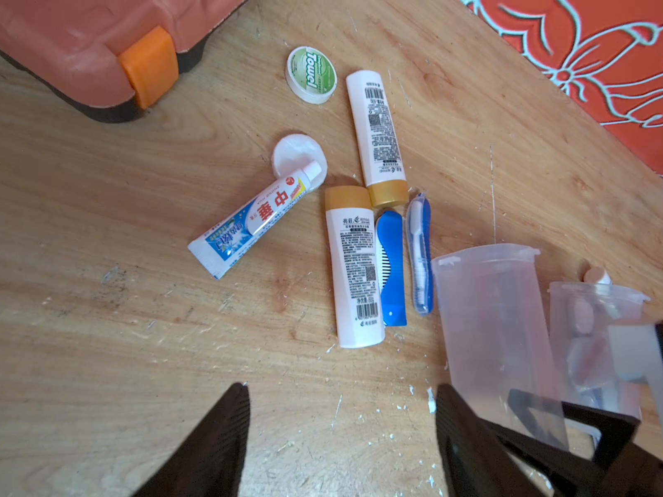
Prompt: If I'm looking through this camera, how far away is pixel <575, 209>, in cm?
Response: around 40.1 centimetres

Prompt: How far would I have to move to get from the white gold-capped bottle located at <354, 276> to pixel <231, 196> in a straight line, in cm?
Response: around 10.8 centimetres

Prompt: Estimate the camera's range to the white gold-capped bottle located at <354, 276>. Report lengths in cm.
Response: around 21.5 centimetres

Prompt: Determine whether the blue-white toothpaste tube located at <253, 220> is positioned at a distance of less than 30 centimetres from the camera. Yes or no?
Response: yes

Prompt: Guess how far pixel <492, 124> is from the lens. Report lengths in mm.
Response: around 353 millimetres

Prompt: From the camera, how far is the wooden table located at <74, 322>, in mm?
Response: around 167 millimetres

